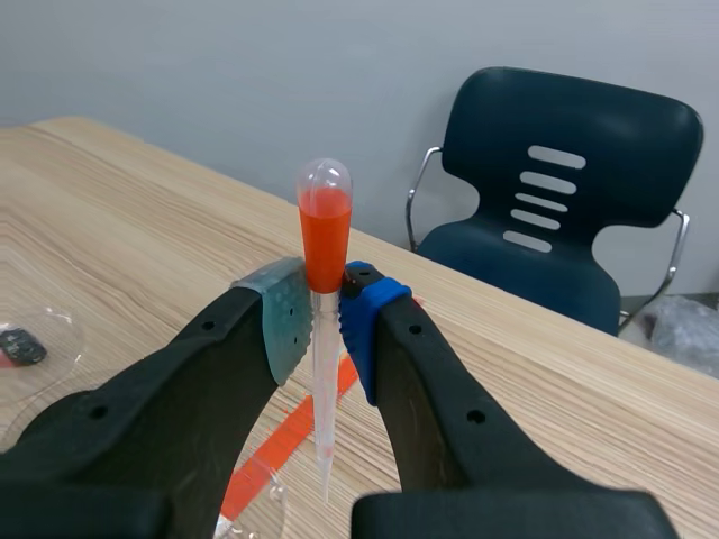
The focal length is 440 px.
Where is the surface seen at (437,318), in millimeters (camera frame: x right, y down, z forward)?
(62, 44, 382)

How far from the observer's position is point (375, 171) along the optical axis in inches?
41.34

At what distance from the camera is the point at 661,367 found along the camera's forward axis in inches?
13.83

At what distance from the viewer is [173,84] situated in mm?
921

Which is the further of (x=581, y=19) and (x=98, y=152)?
(x=581, y=19)

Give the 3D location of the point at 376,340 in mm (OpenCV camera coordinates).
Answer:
(2, 15, 92)

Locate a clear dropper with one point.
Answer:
(324, 248)

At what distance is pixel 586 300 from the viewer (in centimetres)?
87.1

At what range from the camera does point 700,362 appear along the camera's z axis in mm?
1222

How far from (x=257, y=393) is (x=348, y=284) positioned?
0.031m

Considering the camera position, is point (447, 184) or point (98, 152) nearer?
point (98, 152)

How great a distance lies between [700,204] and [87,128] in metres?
1.487

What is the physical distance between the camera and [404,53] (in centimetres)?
87.1

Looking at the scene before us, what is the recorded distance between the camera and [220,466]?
3.24 inches

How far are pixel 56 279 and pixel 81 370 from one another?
0.122 metres

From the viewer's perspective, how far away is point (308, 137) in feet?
3.297

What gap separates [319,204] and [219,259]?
14.61 inches

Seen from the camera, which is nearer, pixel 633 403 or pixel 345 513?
pixel 345 513
